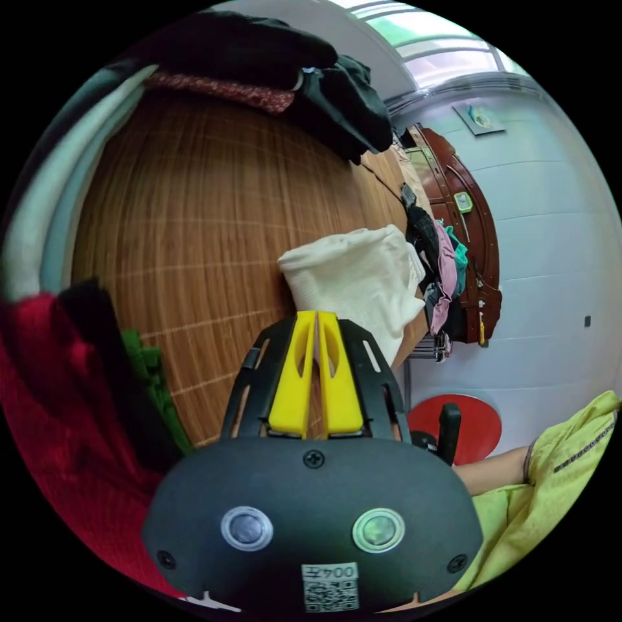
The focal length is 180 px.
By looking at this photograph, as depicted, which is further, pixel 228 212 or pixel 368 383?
pixel 228 212

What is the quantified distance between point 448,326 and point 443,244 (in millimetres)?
685

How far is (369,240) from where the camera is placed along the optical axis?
1.192 ft

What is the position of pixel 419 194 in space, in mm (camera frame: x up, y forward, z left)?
(1056, 1207, -904)

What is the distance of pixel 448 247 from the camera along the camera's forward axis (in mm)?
957

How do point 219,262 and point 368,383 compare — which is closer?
point 368,383

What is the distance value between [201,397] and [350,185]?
0.608 metres

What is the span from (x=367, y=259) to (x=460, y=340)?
172.4 centimetres

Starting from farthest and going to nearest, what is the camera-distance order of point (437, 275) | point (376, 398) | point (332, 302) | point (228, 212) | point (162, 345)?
1. point (437, 275)
2. point (332, 302)
3. point (228, 212)
4. point (162, 345)
5. point (376, 398)

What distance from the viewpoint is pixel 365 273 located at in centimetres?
38.0

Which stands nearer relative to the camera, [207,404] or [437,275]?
[207,404]

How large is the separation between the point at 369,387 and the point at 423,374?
251.2cm

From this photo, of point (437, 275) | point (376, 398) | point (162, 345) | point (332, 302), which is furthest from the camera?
point (437, 275)

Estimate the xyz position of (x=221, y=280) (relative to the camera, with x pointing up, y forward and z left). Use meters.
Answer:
(0.047, 0.209, 0.116)

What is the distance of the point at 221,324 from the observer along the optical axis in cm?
20.7

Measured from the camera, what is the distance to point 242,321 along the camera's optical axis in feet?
0.742

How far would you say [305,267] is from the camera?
0.256m

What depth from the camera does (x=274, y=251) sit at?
0.878 ft

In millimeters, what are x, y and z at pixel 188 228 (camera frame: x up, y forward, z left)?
(110, 178, 155)

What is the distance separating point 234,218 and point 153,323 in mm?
174

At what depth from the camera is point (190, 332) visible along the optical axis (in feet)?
0.590

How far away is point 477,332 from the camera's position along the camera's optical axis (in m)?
1.291

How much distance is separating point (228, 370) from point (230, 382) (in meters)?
0.016
